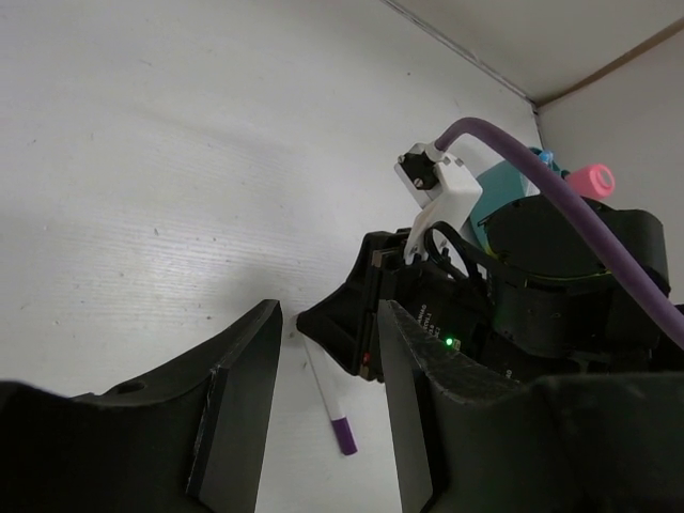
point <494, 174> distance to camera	52 cm.
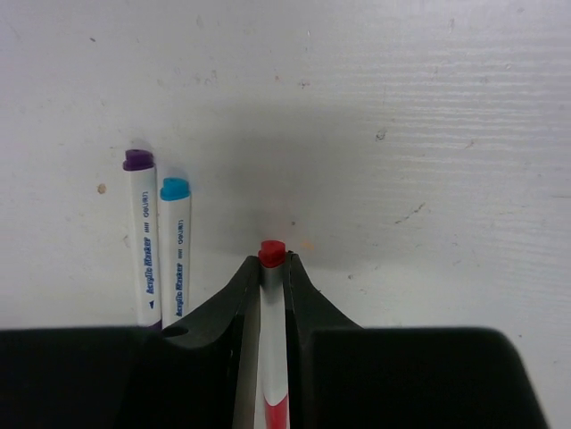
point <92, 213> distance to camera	17 cm.
